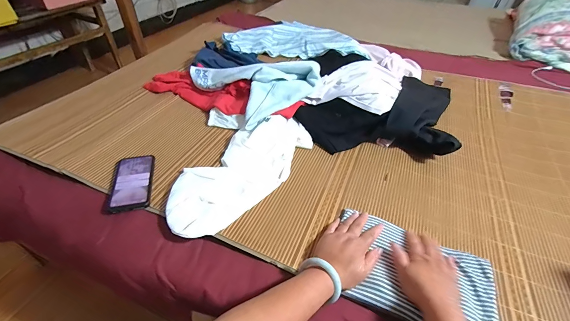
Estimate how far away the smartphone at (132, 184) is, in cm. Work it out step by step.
Edges: (129, 157), (129, 210)
Actual span across the line of sight ≈ 11.6 cm
Apparent span = 210 − 157 = 53 px
Focal length ≈ 280 px
Distance from the camera = focal length × actual span ÷ apparent span = 280 × 11.6 ÷ 53 = 61.3 cm
